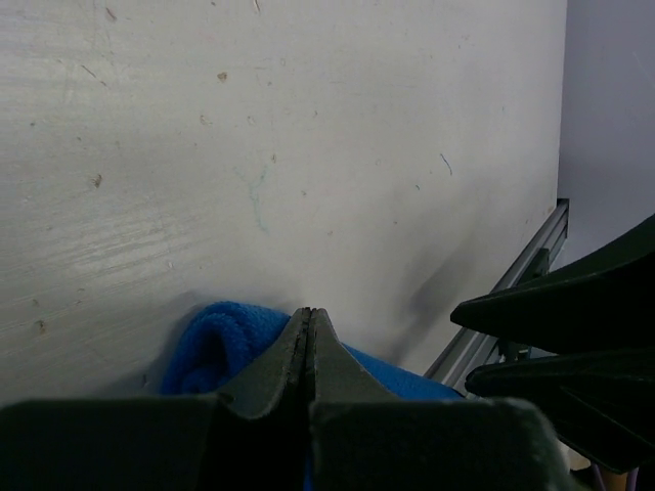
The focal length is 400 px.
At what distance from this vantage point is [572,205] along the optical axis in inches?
26.70

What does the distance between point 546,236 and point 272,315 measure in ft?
1.760

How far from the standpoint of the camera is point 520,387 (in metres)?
0.172

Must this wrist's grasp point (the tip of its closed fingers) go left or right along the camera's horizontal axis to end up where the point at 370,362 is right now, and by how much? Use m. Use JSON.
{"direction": "right", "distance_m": 0.024}

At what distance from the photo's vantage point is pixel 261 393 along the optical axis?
0.074 m

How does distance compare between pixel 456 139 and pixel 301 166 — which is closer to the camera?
pixel 301 166

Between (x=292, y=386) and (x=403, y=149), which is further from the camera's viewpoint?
(x=403, y=149)

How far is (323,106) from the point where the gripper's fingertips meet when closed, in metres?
0.083

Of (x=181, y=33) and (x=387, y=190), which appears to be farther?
(x=387, y=190)

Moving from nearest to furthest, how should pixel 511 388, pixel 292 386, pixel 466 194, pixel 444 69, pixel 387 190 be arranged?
pixel 292 386, pixel 511 388, pixel 387 190, pixel 444 69, pixel 466 194

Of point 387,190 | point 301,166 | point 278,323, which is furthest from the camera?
point 387,190

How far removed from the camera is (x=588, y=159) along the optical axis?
639 millimetres

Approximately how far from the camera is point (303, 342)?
108 millimetres

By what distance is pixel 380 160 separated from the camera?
0.198 meters

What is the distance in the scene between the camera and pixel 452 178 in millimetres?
275

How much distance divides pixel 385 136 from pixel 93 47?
135mm

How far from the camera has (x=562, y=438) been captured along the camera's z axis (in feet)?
0.598

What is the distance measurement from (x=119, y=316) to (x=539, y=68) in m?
0.506

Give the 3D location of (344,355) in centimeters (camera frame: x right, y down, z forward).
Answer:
(0.2, 2.6, 9.7)

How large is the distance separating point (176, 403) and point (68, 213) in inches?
3.12

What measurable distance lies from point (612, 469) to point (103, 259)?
221 millimetres

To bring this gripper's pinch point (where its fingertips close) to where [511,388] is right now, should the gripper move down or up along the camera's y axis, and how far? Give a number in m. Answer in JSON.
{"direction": "down", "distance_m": 0.037}

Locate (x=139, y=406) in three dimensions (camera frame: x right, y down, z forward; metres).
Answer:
(-0.016, 0.013, 0.033)

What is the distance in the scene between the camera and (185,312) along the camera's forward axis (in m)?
0.119

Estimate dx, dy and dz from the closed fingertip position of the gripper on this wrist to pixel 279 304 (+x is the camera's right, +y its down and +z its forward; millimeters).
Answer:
(-12, -3, 3)

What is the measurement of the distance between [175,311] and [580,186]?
0.722m

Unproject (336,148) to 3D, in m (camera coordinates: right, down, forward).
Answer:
(0.001, -0.042, 0.169)
